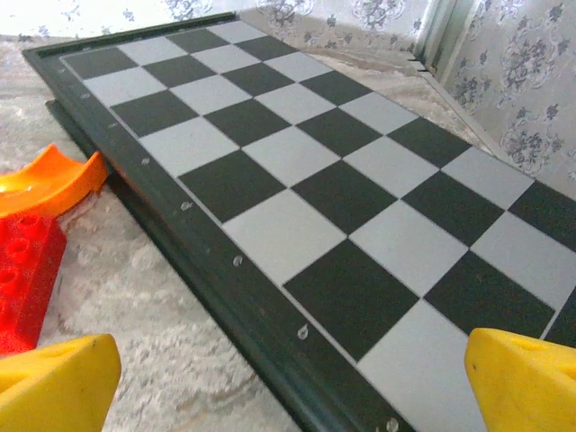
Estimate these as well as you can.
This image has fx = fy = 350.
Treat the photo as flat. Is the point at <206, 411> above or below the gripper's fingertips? below
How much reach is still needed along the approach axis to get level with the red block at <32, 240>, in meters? 0.077 m
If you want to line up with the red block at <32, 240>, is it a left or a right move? left
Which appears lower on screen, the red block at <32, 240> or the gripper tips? the gripper tips
